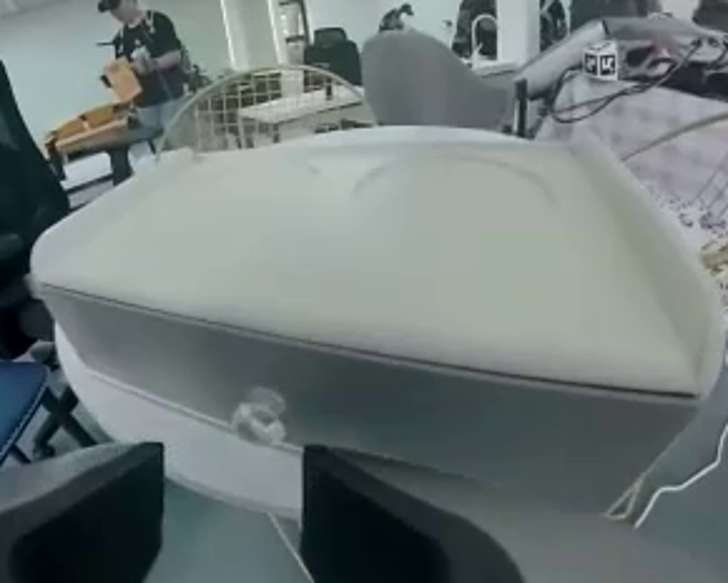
**Question:** Tell me if the box at [440, 257] is farther away than the point at [493, 76]. Answer in JSON.
**Answer:** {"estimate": false}

**Question:** The point at [13, 41] or the drawer knob at [257, 420], which one's closer? Answer in JSON.
**Answer:** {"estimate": "drawer knob at [257, 420]"}

**Question:** From where this photo was taken, how far away is the point at [530, 255]? In cm, please. No need to be exact. Answer in JSON.
**Answer:** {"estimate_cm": 12}

**Question:** Going by depth from the camera, is the point at [214, 224] the nearer one relative to the point at [495, 423]? Answer in JSON.
**Answer:** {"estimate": false}

**Question:** Has the point at [264, 320] got more than 20 centimeters of space between it and the camera? Answer in JSON.
**Answer:** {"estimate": false}

**Question:** Is it more than 20 centimeters from the camera to the point at [76, 247]? Answer in JSON.
**Answer:** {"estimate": false}

